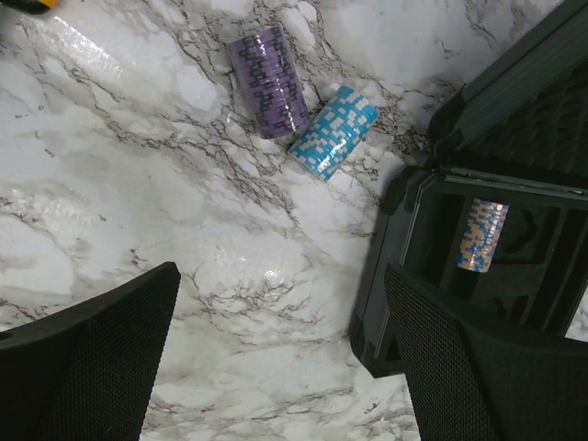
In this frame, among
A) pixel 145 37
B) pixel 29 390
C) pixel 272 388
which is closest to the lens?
pixel 29 390

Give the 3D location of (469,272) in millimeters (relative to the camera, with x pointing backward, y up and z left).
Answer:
(-375, -50, -181)

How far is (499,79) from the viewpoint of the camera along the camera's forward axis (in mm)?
241

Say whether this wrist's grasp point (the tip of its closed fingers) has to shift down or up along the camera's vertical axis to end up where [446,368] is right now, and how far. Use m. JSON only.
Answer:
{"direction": "down", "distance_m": 0.017}

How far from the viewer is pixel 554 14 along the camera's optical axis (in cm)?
21.2

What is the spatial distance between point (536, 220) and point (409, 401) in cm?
28.7

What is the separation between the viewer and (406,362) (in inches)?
4.77

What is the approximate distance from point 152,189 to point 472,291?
1.072 feet

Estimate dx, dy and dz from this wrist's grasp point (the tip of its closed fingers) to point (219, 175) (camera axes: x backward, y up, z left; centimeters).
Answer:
(-13.6, 5.8, 5.5)

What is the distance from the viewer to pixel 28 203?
0.786ft

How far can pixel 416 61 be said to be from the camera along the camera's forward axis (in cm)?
32.1

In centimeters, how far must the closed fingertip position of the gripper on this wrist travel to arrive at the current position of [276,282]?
19.4

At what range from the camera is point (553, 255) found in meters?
0.44

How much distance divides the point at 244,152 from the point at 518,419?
0.26 meters

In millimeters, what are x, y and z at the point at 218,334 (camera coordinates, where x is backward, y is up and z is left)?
(-333, -102, 73)

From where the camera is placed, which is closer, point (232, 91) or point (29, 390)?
point (29, 390)

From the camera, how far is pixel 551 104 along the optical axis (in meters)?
0.27

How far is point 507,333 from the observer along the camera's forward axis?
0.08 metres

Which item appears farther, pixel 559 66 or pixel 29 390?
pixel 559 66

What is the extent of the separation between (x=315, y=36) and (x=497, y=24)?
0.642 ft

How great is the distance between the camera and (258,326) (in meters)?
0.35

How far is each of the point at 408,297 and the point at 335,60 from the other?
0.23m

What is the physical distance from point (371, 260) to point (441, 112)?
0.15 m

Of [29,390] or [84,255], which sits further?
[84,255]

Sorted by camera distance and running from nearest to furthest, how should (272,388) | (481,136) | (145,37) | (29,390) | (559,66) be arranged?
(29,390) → (559,66) → (145,37) → (481,136) → (272,388)

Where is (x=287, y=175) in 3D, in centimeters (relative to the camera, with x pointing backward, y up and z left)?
(-30.8, 4.2, 0.9)

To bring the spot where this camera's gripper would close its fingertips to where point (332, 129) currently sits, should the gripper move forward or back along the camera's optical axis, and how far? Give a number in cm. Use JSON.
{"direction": "forward", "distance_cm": 12.1}
